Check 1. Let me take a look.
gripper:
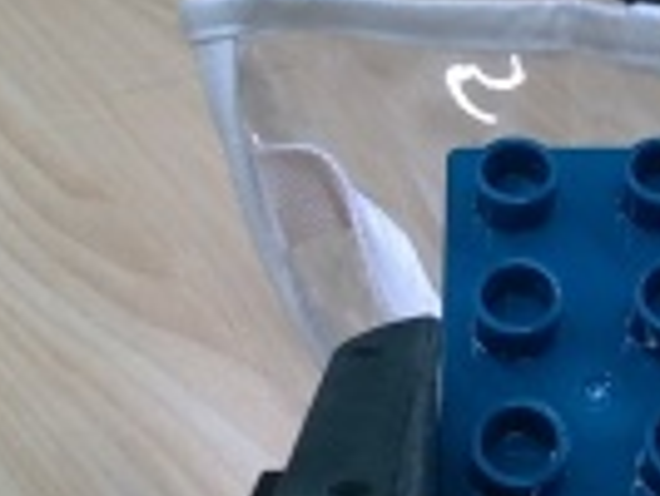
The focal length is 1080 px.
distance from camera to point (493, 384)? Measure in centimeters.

approximately 11.0 cm

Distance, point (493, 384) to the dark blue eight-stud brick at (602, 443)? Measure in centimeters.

approximately 1.4 cm

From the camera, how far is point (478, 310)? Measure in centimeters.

approximately 11.1 cm

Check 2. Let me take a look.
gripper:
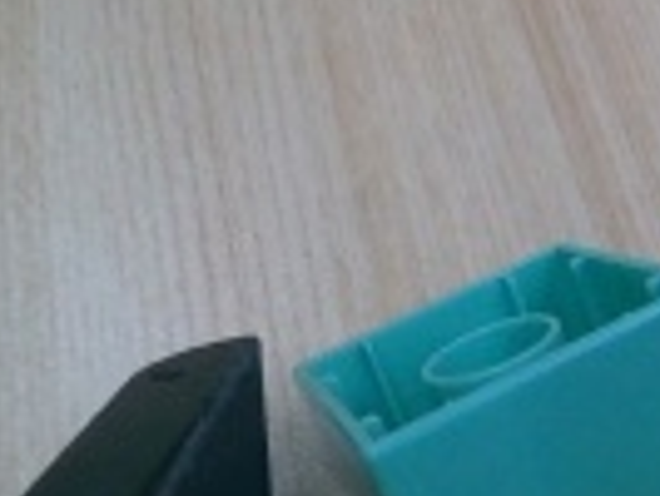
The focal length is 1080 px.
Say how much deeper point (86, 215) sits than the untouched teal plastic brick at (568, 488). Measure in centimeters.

approximately 4.9 cm

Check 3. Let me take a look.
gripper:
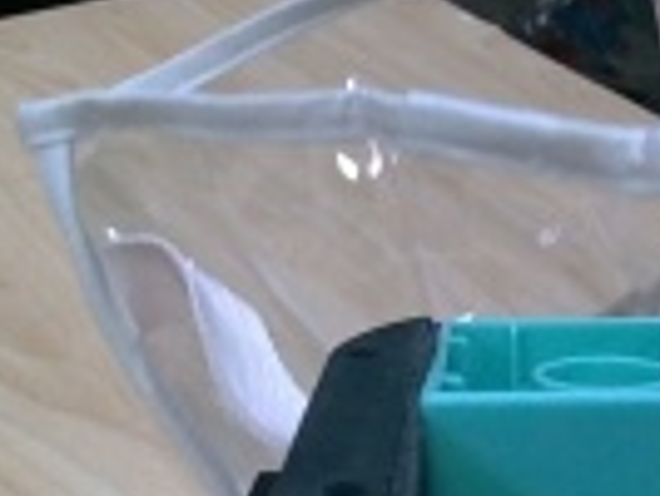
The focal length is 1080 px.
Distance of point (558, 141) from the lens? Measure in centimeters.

approximately 17.5 cm

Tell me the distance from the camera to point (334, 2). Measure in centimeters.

approximately 32.9 cm

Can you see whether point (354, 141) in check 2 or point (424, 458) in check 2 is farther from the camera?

point (354, 141) in check 2

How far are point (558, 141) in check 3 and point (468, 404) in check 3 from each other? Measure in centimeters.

approximately 10.1 cm

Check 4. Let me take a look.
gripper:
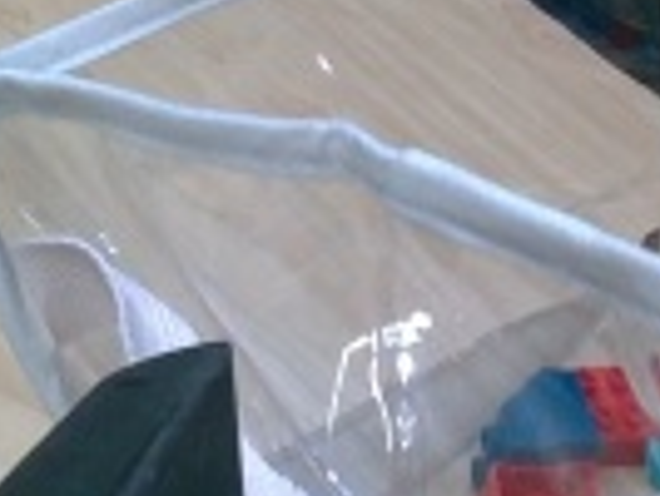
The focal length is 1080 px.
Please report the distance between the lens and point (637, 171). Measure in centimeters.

approximately 48.6 cm

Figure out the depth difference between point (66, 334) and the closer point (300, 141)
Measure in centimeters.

approximately 5.5 cm

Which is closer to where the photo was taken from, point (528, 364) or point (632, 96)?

point (528, 364)

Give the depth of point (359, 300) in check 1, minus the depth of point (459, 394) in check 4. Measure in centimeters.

-10.8 cm

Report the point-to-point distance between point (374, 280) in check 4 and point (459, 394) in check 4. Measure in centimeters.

approximately 5.9 cm

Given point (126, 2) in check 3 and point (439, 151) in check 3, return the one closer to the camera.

point (439, 151) in check 3

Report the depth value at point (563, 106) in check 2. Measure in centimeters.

approximately 13.4 cm

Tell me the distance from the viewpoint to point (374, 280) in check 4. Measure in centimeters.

approximately 40.0 cm

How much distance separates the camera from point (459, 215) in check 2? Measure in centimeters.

approximately 12.6 cm

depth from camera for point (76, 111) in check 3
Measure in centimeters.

approximately 26.6 cm

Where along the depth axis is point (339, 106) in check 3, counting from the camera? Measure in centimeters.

approximately 22.0 cm

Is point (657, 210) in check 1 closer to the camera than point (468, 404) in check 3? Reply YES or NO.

NO

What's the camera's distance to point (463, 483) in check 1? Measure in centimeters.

approximately 9.9 cm

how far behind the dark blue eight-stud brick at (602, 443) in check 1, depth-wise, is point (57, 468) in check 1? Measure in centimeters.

approximately 22.4 cm

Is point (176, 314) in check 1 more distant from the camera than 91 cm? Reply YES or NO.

NO

